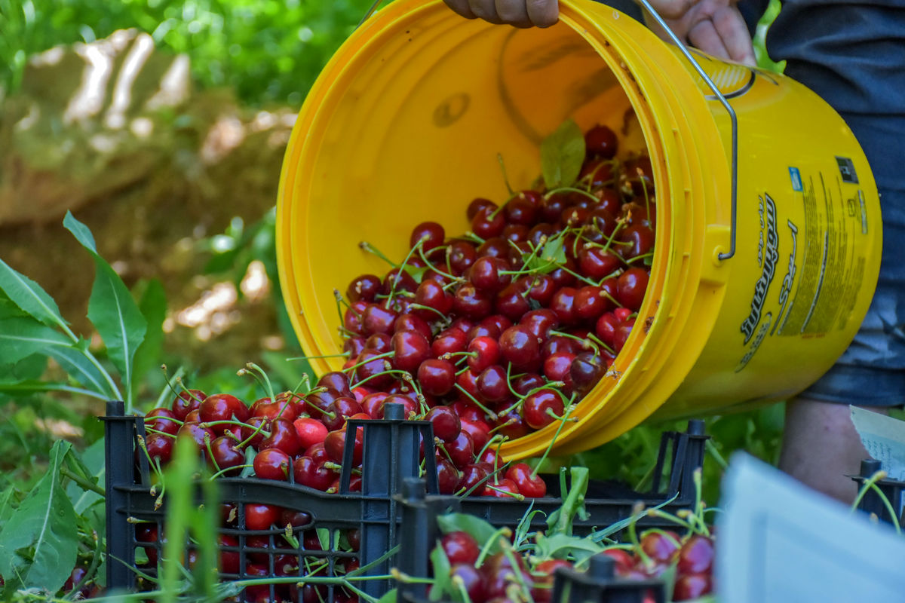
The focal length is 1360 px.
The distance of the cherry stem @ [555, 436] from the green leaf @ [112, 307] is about 31 cm.
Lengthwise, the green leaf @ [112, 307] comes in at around 13 cm.
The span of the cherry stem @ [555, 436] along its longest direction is 5 cm.
